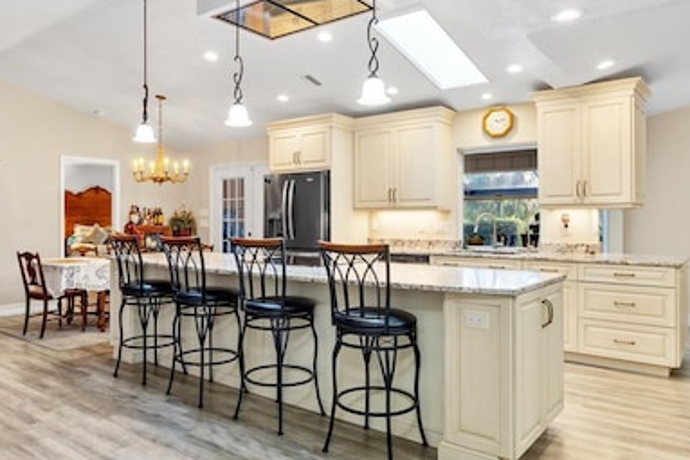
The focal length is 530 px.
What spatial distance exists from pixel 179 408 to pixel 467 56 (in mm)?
3564

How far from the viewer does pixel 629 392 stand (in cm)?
373

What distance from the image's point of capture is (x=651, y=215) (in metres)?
5.94

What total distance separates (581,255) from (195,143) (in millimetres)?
6085

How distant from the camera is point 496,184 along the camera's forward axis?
19.4 ft

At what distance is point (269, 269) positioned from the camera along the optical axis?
3674mm

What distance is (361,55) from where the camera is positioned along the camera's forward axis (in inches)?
189

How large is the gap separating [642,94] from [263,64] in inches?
138

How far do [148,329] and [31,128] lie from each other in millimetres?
4125

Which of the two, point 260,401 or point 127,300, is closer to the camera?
point 260,401

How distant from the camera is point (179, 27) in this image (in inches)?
185

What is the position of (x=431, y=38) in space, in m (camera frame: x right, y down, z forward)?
(0.78, -1.72, 4.81)

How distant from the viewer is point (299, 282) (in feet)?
10.9

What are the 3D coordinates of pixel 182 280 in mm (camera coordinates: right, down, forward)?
(-1247, 388, 4055)

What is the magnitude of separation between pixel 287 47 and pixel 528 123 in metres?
2.60

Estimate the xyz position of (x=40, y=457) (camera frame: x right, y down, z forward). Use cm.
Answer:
(-154, 115, 266)

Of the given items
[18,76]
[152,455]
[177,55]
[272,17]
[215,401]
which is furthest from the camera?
[18,76]

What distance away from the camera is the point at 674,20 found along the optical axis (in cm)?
363

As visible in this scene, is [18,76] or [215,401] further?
[18,76]

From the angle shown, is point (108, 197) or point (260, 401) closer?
point (260, 401)

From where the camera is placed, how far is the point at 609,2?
305cm

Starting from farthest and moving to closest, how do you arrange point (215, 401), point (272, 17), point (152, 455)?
point (272, 17) → point (215, 401) → point (152, 455)

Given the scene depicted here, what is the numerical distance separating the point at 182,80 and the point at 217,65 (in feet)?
2.29
